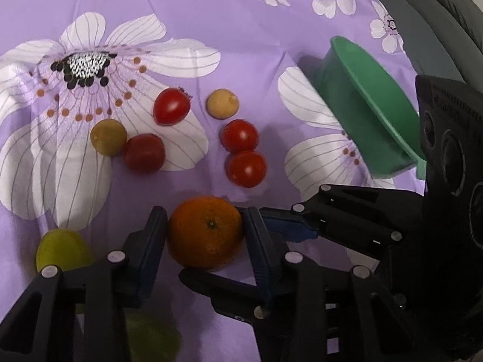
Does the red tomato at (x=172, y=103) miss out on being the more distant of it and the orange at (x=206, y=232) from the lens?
No

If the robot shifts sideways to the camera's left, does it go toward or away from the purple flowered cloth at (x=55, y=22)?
Toward

